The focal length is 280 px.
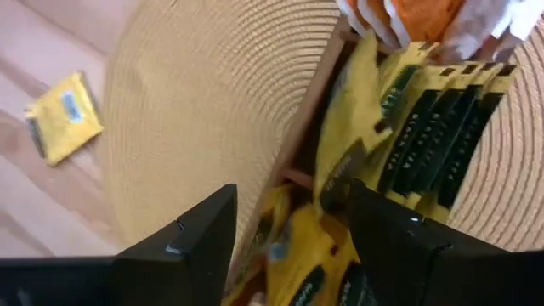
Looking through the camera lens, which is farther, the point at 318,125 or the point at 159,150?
the point at 159,150

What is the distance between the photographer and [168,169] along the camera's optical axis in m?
0.222

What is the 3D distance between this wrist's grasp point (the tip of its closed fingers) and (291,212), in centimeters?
3.3

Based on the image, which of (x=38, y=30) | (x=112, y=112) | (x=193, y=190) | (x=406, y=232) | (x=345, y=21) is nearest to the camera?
(x=406, y=232)

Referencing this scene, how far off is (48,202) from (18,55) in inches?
5.80

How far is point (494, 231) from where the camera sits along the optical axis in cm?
16.3

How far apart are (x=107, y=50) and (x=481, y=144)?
0.290 meters

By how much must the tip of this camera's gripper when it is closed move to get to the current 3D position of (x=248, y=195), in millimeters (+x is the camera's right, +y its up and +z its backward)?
(-26, -14, -95)

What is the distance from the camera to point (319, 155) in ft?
0.451

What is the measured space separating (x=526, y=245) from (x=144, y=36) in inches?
11.84

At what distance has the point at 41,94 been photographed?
26.1 centimetres

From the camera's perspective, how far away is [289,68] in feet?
0.645

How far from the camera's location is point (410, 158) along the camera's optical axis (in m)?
0.104

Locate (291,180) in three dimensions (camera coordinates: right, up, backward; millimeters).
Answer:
(12, -16, -148)

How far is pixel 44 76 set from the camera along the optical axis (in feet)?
0.852

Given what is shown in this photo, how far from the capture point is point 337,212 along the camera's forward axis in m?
0.120

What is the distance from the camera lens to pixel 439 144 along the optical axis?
10.0 cm

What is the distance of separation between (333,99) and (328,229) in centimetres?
6.3

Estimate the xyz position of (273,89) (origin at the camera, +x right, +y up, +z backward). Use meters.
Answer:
(0.002, 0.044, -0.199)

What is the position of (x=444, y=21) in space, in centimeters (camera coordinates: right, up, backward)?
(9.0, 6.7, -14.2)

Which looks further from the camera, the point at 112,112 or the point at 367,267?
the point at 112,112

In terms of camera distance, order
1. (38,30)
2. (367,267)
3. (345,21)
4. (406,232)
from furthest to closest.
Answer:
1. (38,30)
2. (345,21)
3. (367,267)
4. (406,232)

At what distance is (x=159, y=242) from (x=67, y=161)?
248mm

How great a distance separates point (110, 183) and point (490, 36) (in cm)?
26.5

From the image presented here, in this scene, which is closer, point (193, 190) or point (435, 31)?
point (435, 31)

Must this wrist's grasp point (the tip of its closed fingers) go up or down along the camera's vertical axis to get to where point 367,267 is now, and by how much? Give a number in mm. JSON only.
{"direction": "down", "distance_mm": 19}

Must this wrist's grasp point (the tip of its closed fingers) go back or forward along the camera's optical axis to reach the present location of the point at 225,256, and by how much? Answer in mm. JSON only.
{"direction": "back", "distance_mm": 21}
